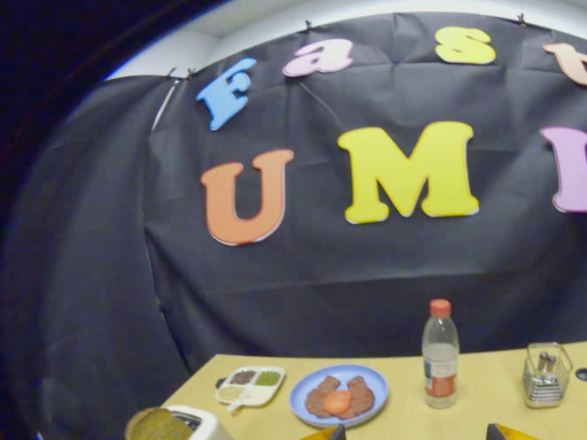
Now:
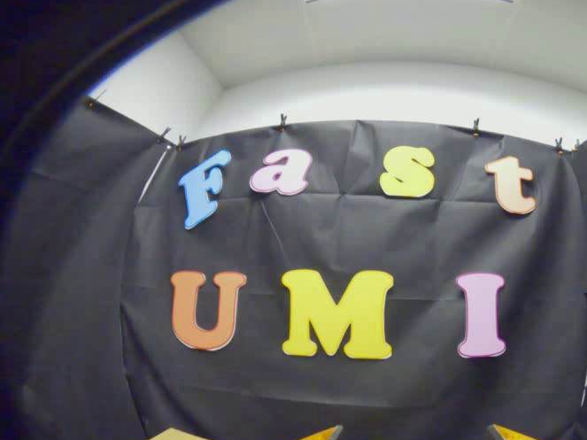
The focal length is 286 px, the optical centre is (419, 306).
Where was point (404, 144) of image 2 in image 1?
[453, 26]
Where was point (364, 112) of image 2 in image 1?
[398, 11]
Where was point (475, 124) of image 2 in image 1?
[520, 18]
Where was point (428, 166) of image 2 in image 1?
[485, 42]
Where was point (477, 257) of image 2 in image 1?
[556, 116]
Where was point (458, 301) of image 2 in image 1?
[545, 153]
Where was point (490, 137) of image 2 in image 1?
[539, 29]
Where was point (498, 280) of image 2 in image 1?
[583, 136]
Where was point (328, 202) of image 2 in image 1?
[381, 71]
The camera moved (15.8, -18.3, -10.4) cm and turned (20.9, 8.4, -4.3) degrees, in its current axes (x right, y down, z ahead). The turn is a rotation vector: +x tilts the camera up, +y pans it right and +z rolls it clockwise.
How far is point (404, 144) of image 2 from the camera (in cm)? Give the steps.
In image 1: (453, 26)
Lens distortion: too large to triangulate
Depth by eye ≈ 94.3 cm
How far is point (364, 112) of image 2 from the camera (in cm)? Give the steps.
In image 1: (398, 11)
Lens distortion: too large to triangulate
Depth by eye ≈ 92.3 cm
